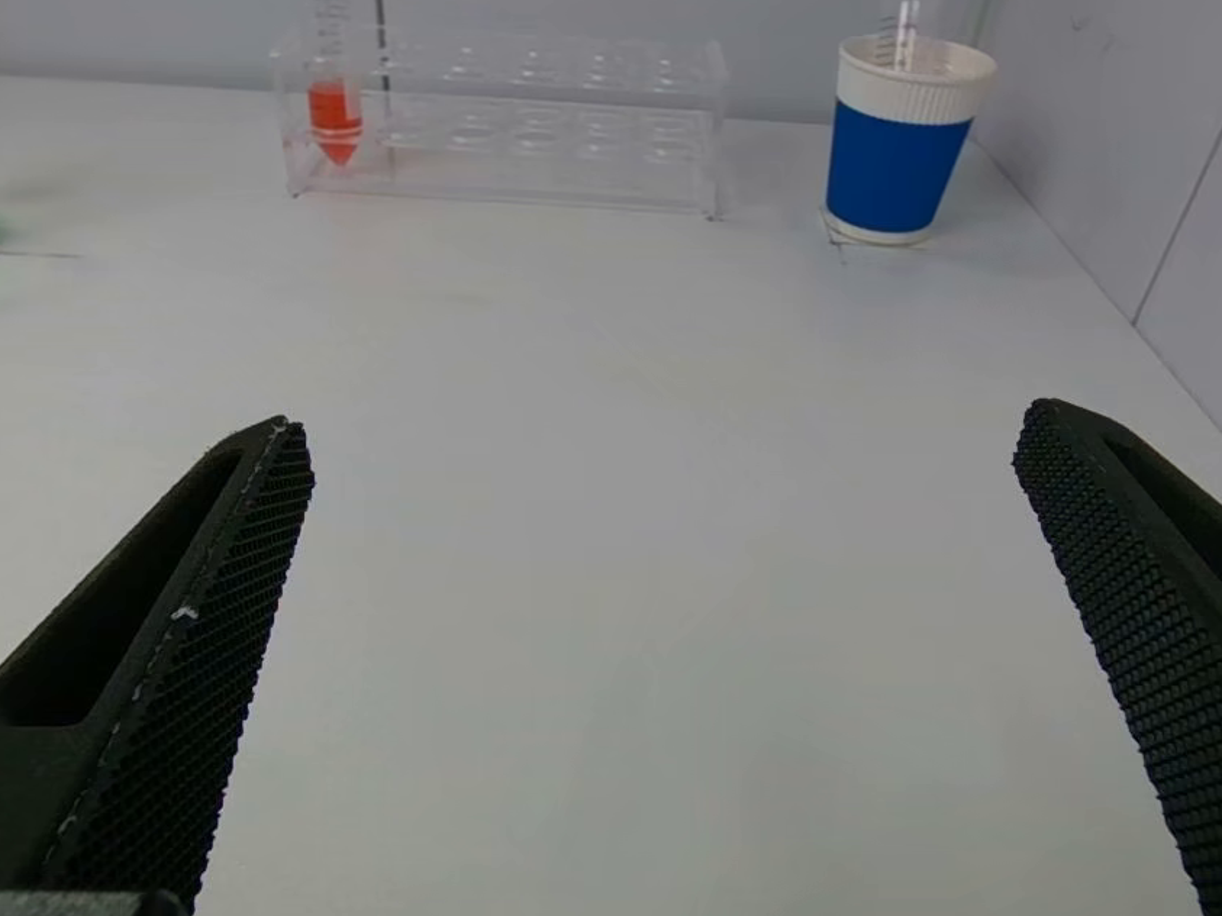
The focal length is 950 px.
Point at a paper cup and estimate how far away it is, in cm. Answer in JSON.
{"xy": [903, 107], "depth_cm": 45.1}
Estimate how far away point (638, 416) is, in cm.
37.0
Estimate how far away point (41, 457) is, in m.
0.333
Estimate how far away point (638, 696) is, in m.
0.264
